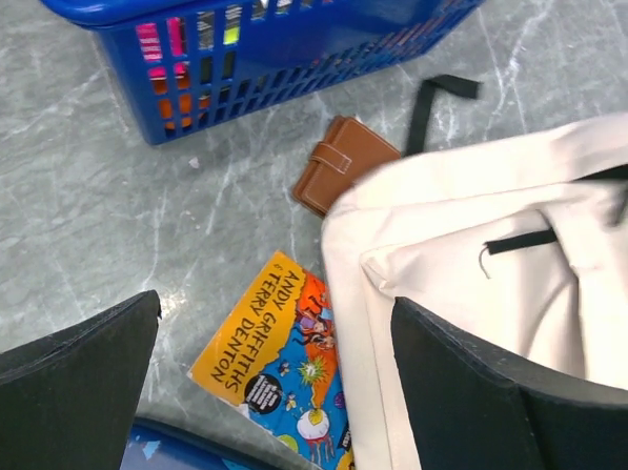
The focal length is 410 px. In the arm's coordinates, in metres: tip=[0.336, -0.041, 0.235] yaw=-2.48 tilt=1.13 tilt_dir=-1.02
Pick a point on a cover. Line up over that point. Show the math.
Cover: at (268, 362)
Going straight down, the gripper lands at: (230, 331)
Gap right in the picture: about 0.032 m
Gap up in the picture: about -0.024 m
Picture right, in the arm's axes = (cos(yaw), sin(yaw)) = (cos(-2.48), sin(-2.48)) = (-0.789, -0.614)
Picture up, in the arm's axes = (-sin(yaw), cos(yaw)) = (0.614, -0.789)
Move = gap right * picture right + gap up * picture up = 0.032 * (-0.789, -0.614) + (-0.024) * (0.614, -0.789) = (-0.040, -0.001) m
Target = tip + move = (0.336, -0.041) + (-0.040, -0.001) = (0.296, -0.042) m
Distance to move = sqrt((-0.040)^2 + (-0.001)^2) = 0.040 m
Lined up before the move (within 0.02 m)? 0.040 >= 0.02, so no
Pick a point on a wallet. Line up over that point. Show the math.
Wallet: at (350, 149)
Going straight down, the gripper lands at: (230, 331)
Gap right in the picture: about 0.109 m
Gap up in the picture: about 0.177 m
Picture right, in the arm's axes = (cos(yaw), sin(yaw)) = (cos(-2.48), sin(-2.48)) = (-0.789, -0.614)
Picture up, in the arm's axes = (-sin(yaw), cos(yaw)) = (0.614, -0.789)
Move = gap right * picture right + gap up * picture up = 0.109 * (-0.789, -0.614) + 0.177 * (0.614, -0.789) = (0.023, -0.207) m
Target = tip + move = (0.336, -0.041) + (0.023, -0.207) = (0.359, -0.248) m
Distance to move = sqrt(0.023^2 + (-0.207)^2) = 0.208 m
Lined up before the move (within 0.02 m)? 0.208 >= 0.02, so no
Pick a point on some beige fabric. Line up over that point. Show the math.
Beige fabric: at (407, 233)
Going straight down, the gripper lands at: (230, 331)
Gap right in the picture: about 0.133 m
Gap up in the picture: about 0.076 m
Picture right, in the arm's axes = (cos(yaw), sin(yaw)) = (cos(-2.48), sin(-2.48)) = (-0.789, -0.614)
Picture up, in the arm's axes = (-sin(yaw), cos(yaw)) = (0.614, -0.789)
Move = gap right * picture right + gap up * picture up = 0.133 * (-0.789, -0.614) + 0.076 * (0.614, -0.789) = (-0.058, -0.142) m
Target = tip + move = (0.336, -0.041) + (-0.058, -0.142) = (0.278, -0.183) m
Distance to move = sqrt((-0.058)^2 + (-0.142)^2) = 0.153 m
Lined up before the move (within 0.02 m)? 0.153 >= 0.02, so no
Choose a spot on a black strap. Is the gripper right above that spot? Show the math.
Black strap: at (465, 88)
Going straight down, the gripper lands at: (230, 331)
Gap right in the picture: about 0.259 m
Gap up in the picture: about 0.282 m
Picture right, in the arm's axes = (cos(yaw), sin(yaw)) = (cos(-2.48), sin(-2.48)) = (-0.789, -0.614)
Picture up, in the arm's axes = (-sin(yaw), cos(yaw)) = (0.614, -0.789)
Move = gap right * picture right + gap up * picture up = 0.259 * (-0.789, -0.614) + 0.282 * (0.614, -0.789) = (-0.031, -0.382) m
Target = tip + move = (0.336, -0.041) + (-0.031, -0.382) = (0.305, -0.423) m
Distance to move = sqrt((-0.031)^2 + (-0.382)^2) = 0.383 m
Lined up (within 0.02 m)? 0.383 >= 0.02, so no
